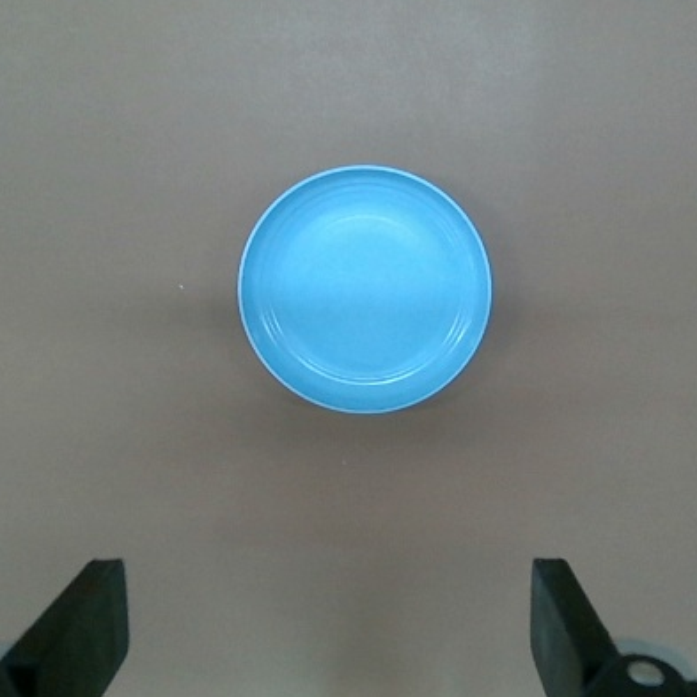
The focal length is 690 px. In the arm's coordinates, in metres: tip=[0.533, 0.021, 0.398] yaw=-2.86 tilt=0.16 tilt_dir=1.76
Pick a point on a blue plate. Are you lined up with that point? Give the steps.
Blue plate: pixel (366, 288)
Spot straight below the gripper: (369, 267)
Error right in the image ≈ -0.003 m
Error up in the image ≈ -0.017 m
Image right, in the arm's axes = (cos(yaw), sin(yaw)) = (cos(-2.86), sin(-2.86)) = (-0.961, -0.278)
Image up, in the arm's axes = (-sin(yaw), cos(yaw)) = (0.278, -0.961)
Move = error right × image right + error up × image up = -0.003 × (-0.961, -0.278) + (-0.017) × (0.278, -0.961) = (-0.002, 0.017) m
New position = tip + move = (0.533, 0.021) + (-0.002, 0.017) = (0.531, 0.038) m
Length of the move = √((-0.002)² + 0.017²) = 0.017 m
Lined up (within 0.02 m)? 0.017 < 0.02, so yes
